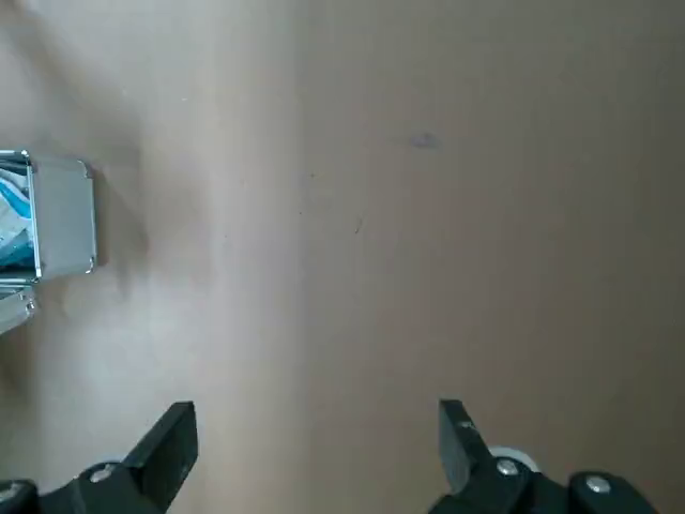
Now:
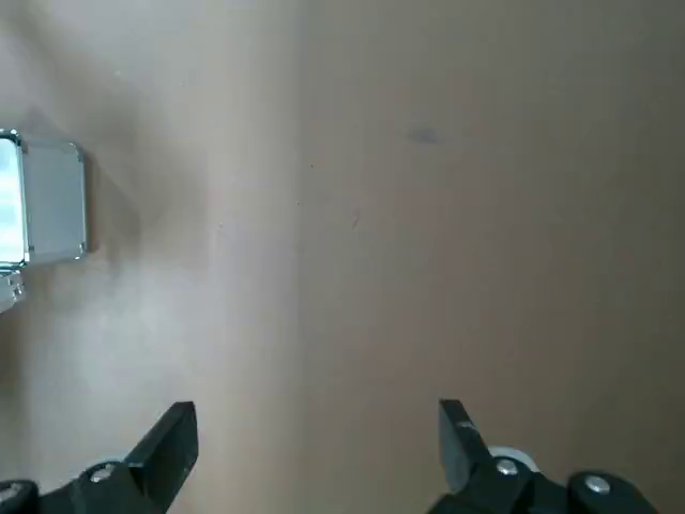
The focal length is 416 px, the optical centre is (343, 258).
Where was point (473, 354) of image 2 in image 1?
[476, 358]
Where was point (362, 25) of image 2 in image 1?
[357, 36]
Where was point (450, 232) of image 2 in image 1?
[449, 237]
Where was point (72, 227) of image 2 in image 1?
[81, 241]
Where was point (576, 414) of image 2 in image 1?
[581, 416]
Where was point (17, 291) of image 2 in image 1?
[30, 306]
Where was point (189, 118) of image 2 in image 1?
[192, 132]
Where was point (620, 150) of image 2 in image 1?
[617, 151]
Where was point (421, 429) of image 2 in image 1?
[426, 433]
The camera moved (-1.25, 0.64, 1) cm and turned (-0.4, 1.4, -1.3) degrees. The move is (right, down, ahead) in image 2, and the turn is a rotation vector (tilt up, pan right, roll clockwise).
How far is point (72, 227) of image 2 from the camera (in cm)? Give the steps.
Match in image 1: (81, 241)
Lens distortion: small
With the camera's turn undone = (81, 241) rotated by (0.4, -1.4, 1.3) degrees = (67, 232)
Shift in x = 67 − 72 = -5 px, too small to triangulate
Depth ≈ 56.3 cm
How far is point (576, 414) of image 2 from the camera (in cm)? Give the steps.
Match in image 1: (581, 416)
Lens distortion: small
With the camera's turn undone = (581, 416) rotated by (0.4, -1.4, 1.3) degrees = (564, 416)
Shift in x = 564 − 576 = -12 px
Pixels from centre = 564 − 343 = 221 px
Depth = (focal length × move right − pixels from centre × move ahead) ÷ shift = (416 × (-1.25) − 221 × 1) ÷ (-12) = (-520 − 221) ÷ (-12) = -741 ÷ (-12) = 61.8 cm
